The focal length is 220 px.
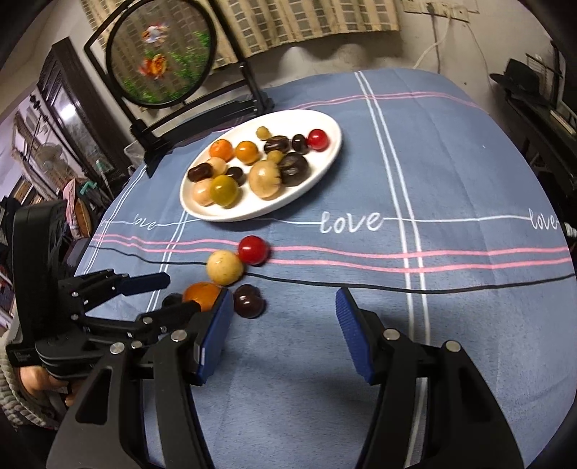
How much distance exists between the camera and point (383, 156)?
0.25 meters

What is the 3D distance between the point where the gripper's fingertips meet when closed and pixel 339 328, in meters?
0.07

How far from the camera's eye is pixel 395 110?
287mm

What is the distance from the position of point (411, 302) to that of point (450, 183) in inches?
5.64

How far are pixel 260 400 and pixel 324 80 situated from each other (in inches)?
24.11

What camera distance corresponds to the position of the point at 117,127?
3.757 feet

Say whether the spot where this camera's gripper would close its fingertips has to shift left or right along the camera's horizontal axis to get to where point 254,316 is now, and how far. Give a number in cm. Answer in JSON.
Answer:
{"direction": "left", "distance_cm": 3.0}

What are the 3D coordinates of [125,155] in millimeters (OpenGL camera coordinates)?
(-1182, 591, -1237)

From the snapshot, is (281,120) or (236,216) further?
(281,120)

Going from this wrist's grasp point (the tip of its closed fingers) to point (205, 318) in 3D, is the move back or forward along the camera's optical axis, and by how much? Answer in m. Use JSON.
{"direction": "back", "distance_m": 0.040}

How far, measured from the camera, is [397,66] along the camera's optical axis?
2.284 ft

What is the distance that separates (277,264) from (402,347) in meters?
0.17

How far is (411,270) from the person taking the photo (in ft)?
0.54

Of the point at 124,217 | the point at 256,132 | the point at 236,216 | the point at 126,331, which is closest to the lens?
the point at 126,331

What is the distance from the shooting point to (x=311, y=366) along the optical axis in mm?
155

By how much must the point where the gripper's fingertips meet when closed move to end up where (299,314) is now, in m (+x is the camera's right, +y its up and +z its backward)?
(0.011, -0.033, -0.056)

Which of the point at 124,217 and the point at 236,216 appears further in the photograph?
the point at 124,217

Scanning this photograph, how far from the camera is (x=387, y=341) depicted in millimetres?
71

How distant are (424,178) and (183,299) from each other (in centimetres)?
28.7

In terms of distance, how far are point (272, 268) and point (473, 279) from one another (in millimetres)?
193

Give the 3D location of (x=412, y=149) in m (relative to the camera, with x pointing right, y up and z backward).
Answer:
(0.163, 0.110, -0.235)

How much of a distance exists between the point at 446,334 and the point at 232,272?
202mm

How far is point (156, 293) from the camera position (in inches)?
10.29

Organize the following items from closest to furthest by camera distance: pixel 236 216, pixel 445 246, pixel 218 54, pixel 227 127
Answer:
1. pixel 445 246
2. pixel 236 216
3. pixel 227 127
4. pixel 218 54

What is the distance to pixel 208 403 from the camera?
0.15 metres

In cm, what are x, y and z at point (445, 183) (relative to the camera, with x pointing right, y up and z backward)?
(17.7, 5.8, -19.4)

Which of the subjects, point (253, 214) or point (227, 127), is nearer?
point (253, 214)
